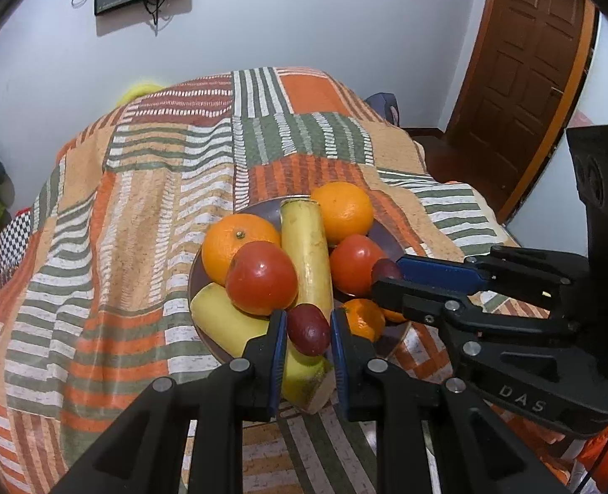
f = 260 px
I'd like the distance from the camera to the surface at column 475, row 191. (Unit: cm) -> 33.9
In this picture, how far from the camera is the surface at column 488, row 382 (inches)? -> 2.4
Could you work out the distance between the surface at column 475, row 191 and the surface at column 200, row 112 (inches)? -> 18.3
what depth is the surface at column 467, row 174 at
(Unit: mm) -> 1522
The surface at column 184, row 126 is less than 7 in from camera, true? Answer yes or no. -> no
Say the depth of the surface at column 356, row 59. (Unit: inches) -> 43.5
